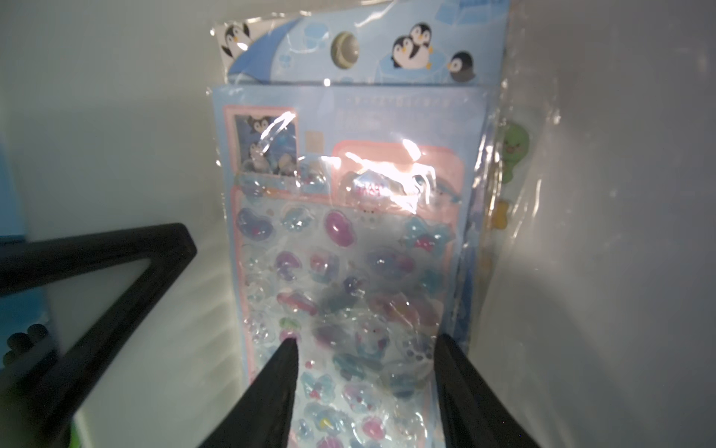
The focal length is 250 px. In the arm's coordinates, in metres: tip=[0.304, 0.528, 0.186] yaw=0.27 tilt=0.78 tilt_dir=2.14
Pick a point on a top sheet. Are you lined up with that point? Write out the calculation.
Top sheet: at (349, 252)
Going straight down, the gripper lands at: (378, 351)
Gap right in the picture ~ -0.006 m
Gap up in the picture ~ 0.037 m
Picture right, in the arm's axes = (cos(yaw), sin(yaw)) = (cos(0.27), sin(0.27)) = (0.964, 0.267)
Picture up, in the arm's axes = (-sin(yaw), cos(yaw)) = (-0.267, 0.964)
Move = gap right * picture right + gap up * picture up = -0.006 * (0.964, 0.267) + 0.037 * (-0.267, 0.964) = (-0.016, 0.034) m
Target = tip + move = (0.304, 0.528) + (-0.016, 0.034) = (0.288, 0.562) m
Distance to move = sqrt((-0.016)**2 + 0.034**2) = 0.038 m
Lined up (within 0.02 m)? 0.038 >= 0.02, so no
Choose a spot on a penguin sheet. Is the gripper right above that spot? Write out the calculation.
Penguin sheet: at (386, 42)
Going straight down, the gripper lands at: (378, 351)
Gap right in the picture ~ 0.017 m
Gap up in the picture ~ 0.089 m
Picture right, in the arm's axes = (cos(yaw), sin(yaw)) = (cos(0.27), sin(0.27)) = (0.964, 0.267)
Picture up, in the arm's axes = (-sin(yaw), cos(yaw)) = (-0.267, 0.964)
Move = gap right * picture right + gap up * picture up = 0.017 * (0.964, 0.267) + 0.089 * (-0.267, 0.964) = (-0.007, 0.090) m
Target = tip + move = (0.304, 0.528) + (-0.007, 0.090) = (0.297, 0.618) m
Distance to move = sqrt((-0.007)**2 + 0.090**2) = 0.090 m
Lined up (within 0.02 m)? 0.090 >= 0.02, so no
